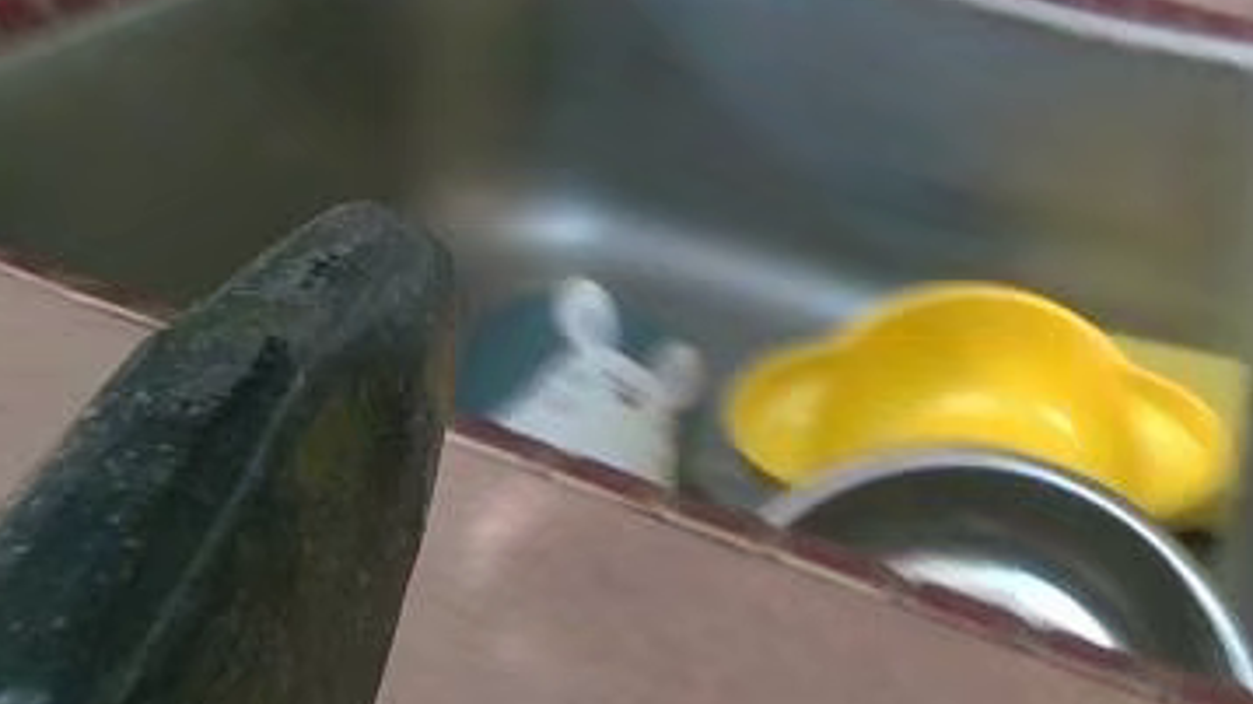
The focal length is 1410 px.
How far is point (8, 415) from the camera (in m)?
0.217
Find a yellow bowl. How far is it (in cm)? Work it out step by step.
Position in the image: (957, 362)
Edges: (749, 369), (1219, 416)
Span in pixels = sqrt((1219 - 749)**2 + (416 - 369)**2) = 472 px
True span ~ 14.6 cm
Distance = focal length * true span / span in pixels = 1410 * 14.6 / 472 = 43.6 cm
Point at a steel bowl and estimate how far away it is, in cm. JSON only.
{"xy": [1006, 530], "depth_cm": 39.1}
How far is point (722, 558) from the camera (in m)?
0.207
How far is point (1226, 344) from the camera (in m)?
0.521
